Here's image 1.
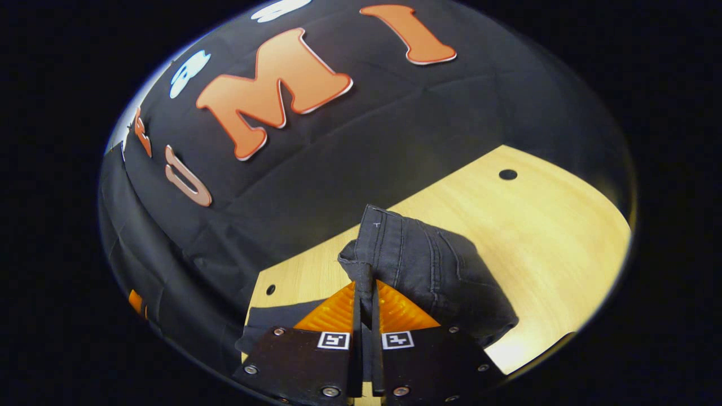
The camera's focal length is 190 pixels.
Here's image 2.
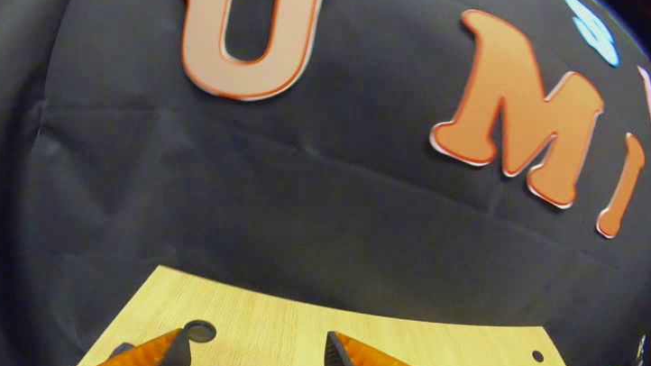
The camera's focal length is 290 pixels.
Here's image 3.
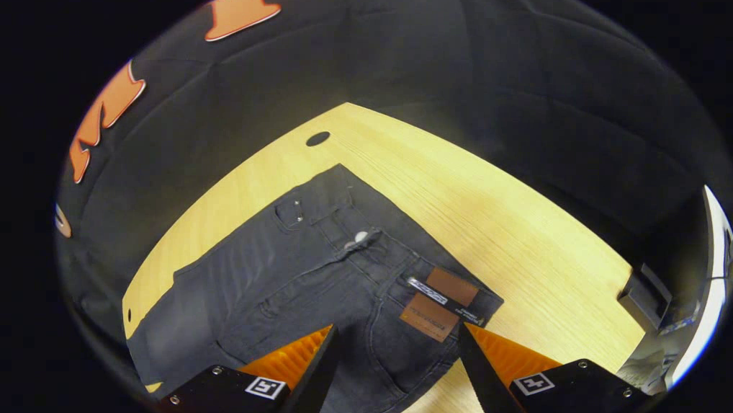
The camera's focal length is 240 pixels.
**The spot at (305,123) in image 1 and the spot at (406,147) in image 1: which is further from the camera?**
Of the spot at (305,123) in image 1 and the spot at (406,147) in image 1, the more distant from the viewpoint is the spot at (406,147) in image 1.

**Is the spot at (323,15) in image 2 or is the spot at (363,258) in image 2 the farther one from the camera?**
Looking at the spot at (323,15) in image 2 and the spot at (363,258) in image 2, the one further back is the spot at (363,258) in image 2.

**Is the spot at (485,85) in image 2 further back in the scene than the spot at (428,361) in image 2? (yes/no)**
no

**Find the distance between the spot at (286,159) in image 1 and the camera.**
Seen from the camera, the spot at (286,159) in image 1 lies at a depth of 39.9 centimeters.

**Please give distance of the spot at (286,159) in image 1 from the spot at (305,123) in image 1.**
Measured point to point, the spot at (286,159) in image 1 and the spot at (305,123) in image 1 are 11.1 centimeters apart.

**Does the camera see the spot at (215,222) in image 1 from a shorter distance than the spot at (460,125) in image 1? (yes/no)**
no

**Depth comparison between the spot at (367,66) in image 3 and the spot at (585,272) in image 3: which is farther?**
From the camera's viewpoint, the farther of the spot at (367,66) in image 3 and the spot at (585,272) in image 3 is the spot at (367,66) in image 3.

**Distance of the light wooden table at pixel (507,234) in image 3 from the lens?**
The depth of the light wooden table at pixel (507,234) in image 3 is 21.0 centimeters.

